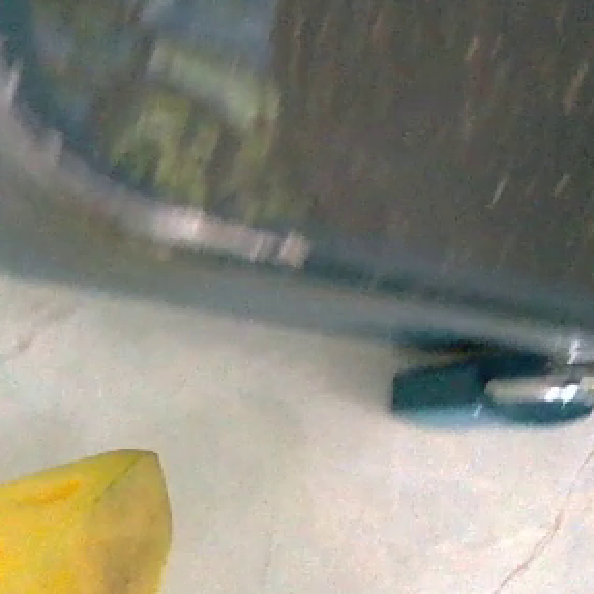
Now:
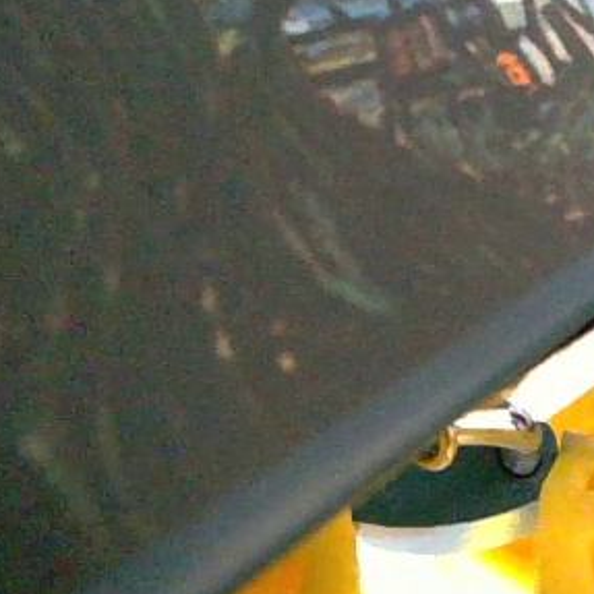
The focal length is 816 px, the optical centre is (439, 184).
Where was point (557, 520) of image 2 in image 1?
moved
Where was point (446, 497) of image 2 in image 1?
on the gripper
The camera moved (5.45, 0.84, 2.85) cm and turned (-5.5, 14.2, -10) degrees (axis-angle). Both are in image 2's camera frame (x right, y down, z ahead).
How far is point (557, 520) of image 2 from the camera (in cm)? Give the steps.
Same point in image 1: it moved, so can't triangulate
Depth by eye ~ 7.2 cm
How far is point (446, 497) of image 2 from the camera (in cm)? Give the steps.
Same point in image 1: it moves with the camera, so can't triangulate
Depth by eye ~ 7.9 cm
